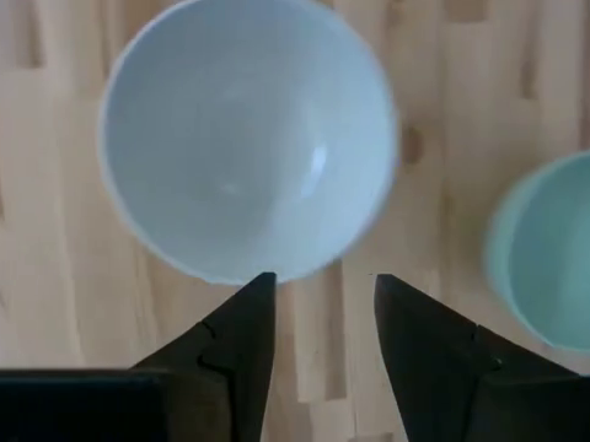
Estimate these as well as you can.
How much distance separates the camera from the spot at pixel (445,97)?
33.5 centimeters
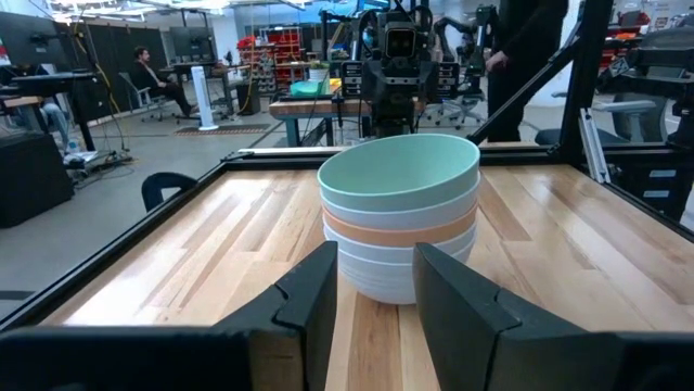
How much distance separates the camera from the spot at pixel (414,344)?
30.8 centimeters
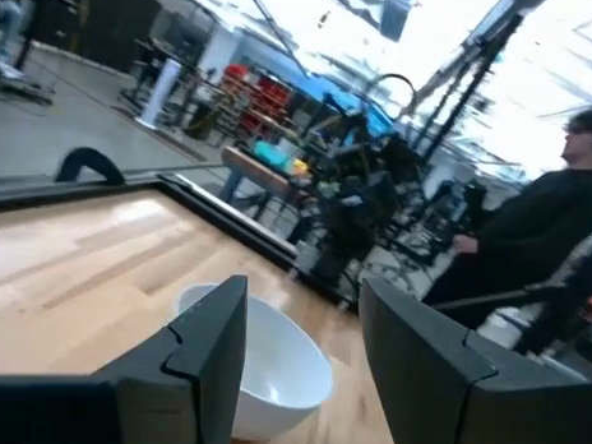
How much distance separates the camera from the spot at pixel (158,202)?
72.6 centimeters
